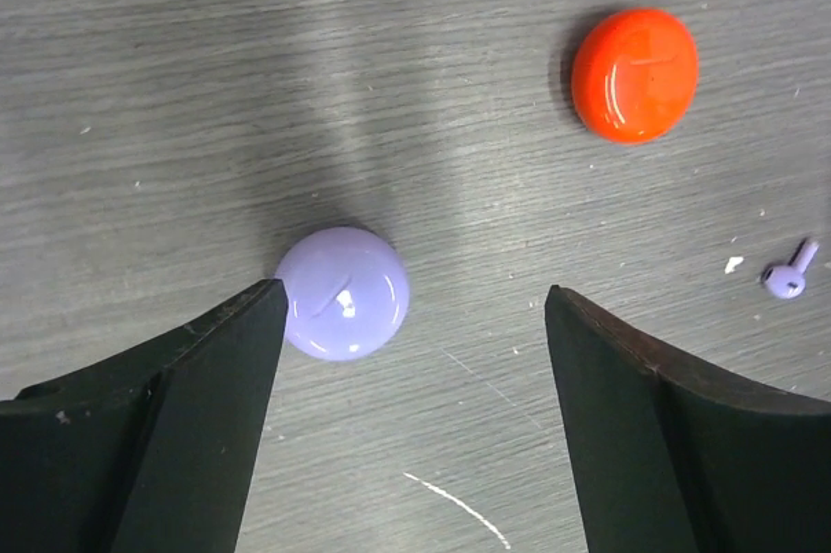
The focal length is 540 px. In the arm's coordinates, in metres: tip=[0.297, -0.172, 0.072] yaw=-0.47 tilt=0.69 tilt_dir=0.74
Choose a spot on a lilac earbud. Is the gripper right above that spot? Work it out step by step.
Lilac earbud: at (786, 284)
Where the gripper would land: (381, 253)
Error right in the image ~ 0.200 m
Error up in the image ~ -0.031 m
Image right, in the arm's axes = (cos(yaw), sin(yaw)) = (cos(-0.47), sin(-0.47)) = (0.892, -0.453)
Image up, in the arm's axes = (-sin(yaw), cos(yaw)) = (0.453, 0.892)
Move = error right * image right + error up * image up = 0.200 * (0.892, -0.453) + (-0.031) * (0.453, 0.892) = (0.164, -0.118) m
Goal = tip + move = (0.297, -0.172) + (0.164, -0.118) = (0.461, -0.290) m
Length of the move = sqrt(0.164**2 + (-0.118)**2) = 0.202 m
Lined up (within 0.02 m)? 0.202 >= 0.02, so no
